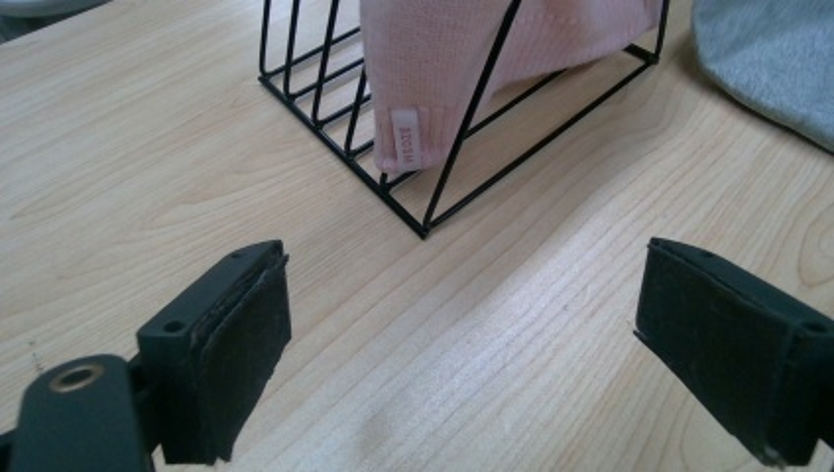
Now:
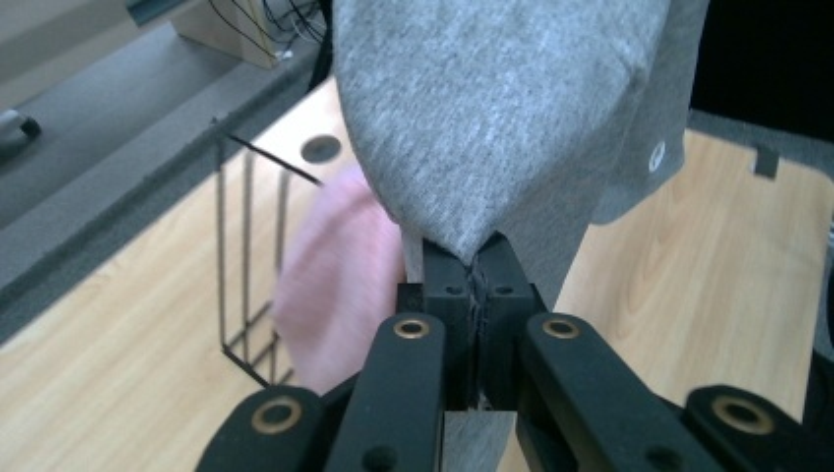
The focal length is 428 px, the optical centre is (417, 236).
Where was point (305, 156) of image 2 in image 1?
out of view
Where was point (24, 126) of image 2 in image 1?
out of view
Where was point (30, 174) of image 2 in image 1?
hidden
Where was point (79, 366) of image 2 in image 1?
[84, 71]
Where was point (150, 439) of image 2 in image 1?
[142, 152]
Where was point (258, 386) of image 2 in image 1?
[296, 122]
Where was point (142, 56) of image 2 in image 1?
out of view
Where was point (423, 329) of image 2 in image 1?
on the gripper
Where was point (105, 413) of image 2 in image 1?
[97, 119]
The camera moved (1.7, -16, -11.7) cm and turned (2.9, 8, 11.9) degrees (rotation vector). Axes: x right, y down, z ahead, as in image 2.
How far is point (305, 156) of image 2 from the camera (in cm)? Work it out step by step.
Match in image 1: out of view, so can't triangulate
Depth ≈ 51.4 cm
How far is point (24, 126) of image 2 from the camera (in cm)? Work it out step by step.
Match in image 1: out of view, so can't triangulate
Depth ≈ 144.4 cm
